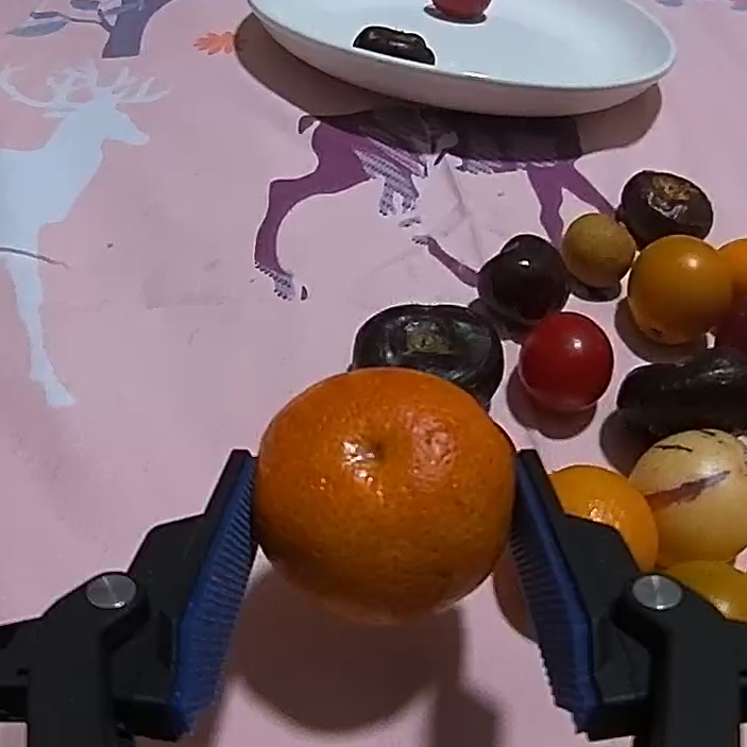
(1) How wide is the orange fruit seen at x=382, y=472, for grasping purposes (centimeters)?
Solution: approximately 4 cm
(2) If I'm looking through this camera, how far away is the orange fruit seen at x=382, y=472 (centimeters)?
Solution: approximately 10 cm
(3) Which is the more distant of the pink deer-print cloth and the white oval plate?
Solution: the white oval plate
